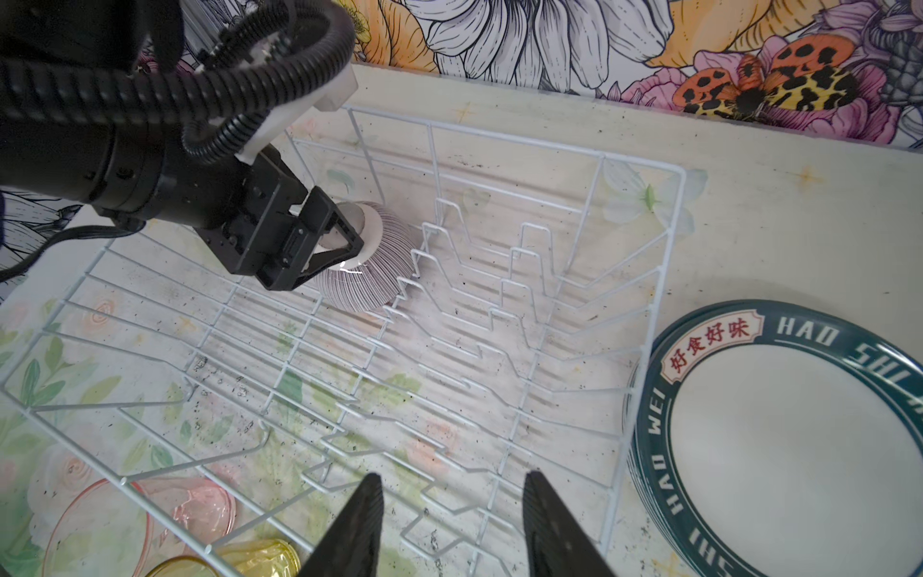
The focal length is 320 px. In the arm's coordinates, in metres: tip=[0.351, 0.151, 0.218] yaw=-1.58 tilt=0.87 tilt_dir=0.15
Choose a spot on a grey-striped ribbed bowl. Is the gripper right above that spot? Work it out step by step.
Grey-striped ribbed bowl: at (357, 289)
Where the gripper would land: (492, 460)
Offset right in the image ~ -0.115 m
Offset up in the image ~ 0.137 m
Image right, in the arm's axes = (cos(yaw), sin(yaw)) = (cos(-1.58), sin(-1.58)) = (-0.009, -1.000)
Image up, in the arm's axes = (-sin(yaw), cos(yaw)) = (1.000, -0.009)
Move = offset right * image right + offset up * image up = -0.115 * (-0.009, -1.000) + 0.137 * (1.000, -0.009) = (0.138, 0.114) m
New position = tip + move = (0.351, 0.151) + (0.138, 0.114) = (0.489, 0.265) m
Length of the move = sqrt(0.138**2 + 0.114**2) = 0.179 m
Lined up (within 0.02 m)? 0.179 >= 0.02, so no
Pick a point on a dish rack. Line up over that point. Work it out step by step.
Dish rack: at (469, 385)
Where the gripper would land: (492, 460)
Offset right in the image ~ -0.019 m
Offset up in the image ~ 0.060 m
Image right, in the arm's axes = (cos(yaw), sin(yaw)) = (cos(-1.58), sin(-1.58)) = (-0.009, -1.000)
Image up, in the arm's axes = (-sin(yaw), cos(yaw)) = (1.000, -0.009)
Move = offset right * image right + offset up * image up = -0.019 * (-0.009, -1.000) + 0.060 * (1.000, -0.009) = (0.060, 0.018) m
New position = tip + move = (0.351, 0.151) + (0.060, 0.018) = (0.411, 0.169) m
Length of the move = sqrt(0.060**2 + 0.018**2) = 0.063 m
Lined up to begin with (within 0.02 m)? 0.063 >= 0.02, so no
